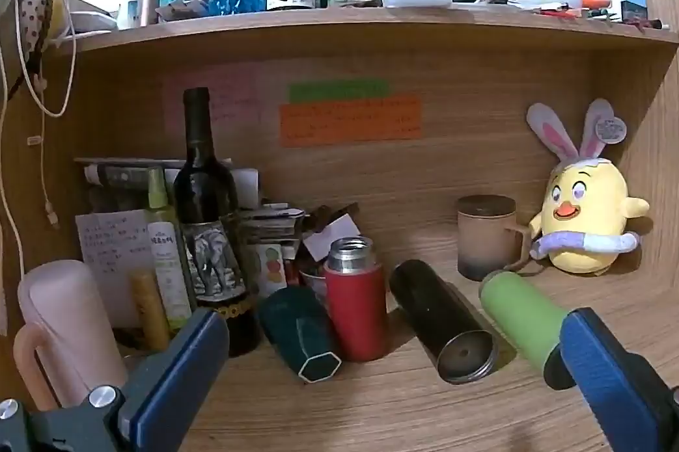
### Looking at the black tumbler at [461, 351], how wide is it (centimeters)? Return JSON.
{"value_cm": 5.8}

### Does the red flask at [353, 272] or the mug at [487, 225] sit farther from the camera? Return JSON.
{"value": "mug"}

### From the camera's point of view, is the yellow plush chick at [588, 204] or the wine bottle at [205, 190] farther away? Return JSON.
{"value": "yellow plush chick"}

